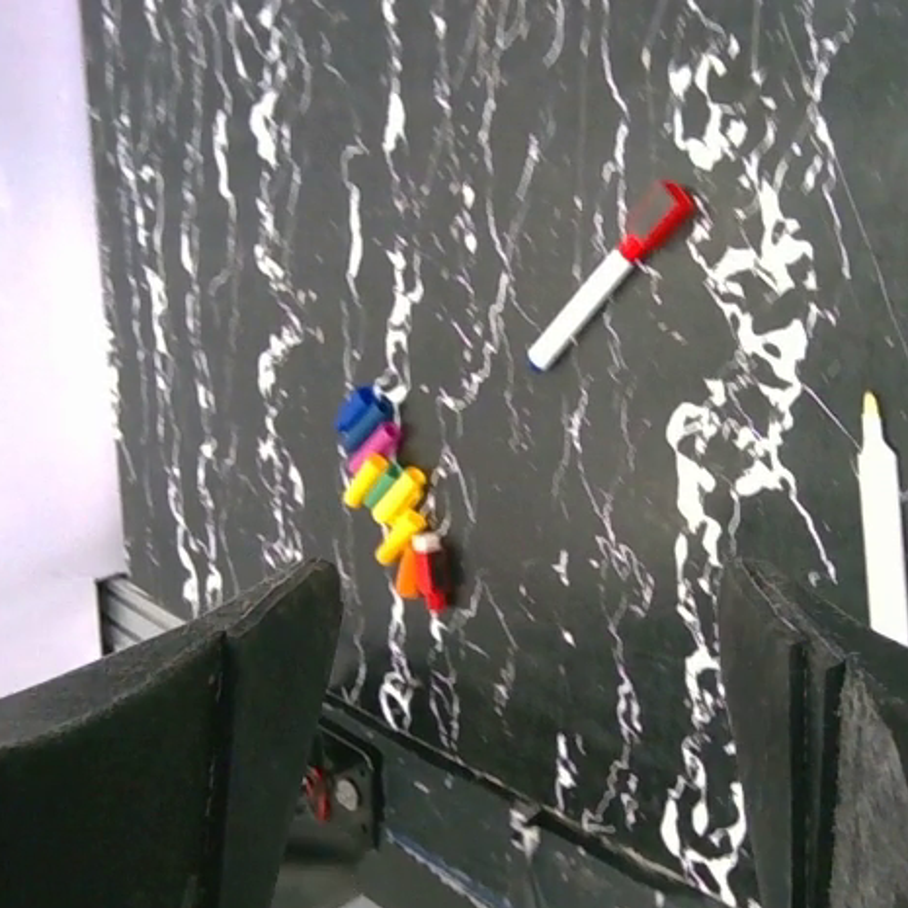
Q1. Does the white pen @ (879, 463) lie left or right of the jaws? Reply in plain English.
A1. That's right.

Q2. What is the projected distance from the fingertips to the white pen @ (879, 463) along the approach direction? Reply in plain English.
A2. I'd say 10.7 centimeters.

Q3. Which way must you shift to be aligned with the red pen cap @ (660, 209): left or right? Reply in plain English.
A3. I'm going with right.

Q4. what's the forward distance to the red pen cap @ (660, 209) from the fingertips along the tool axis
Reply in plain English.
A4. 20.8 centimeters or so.

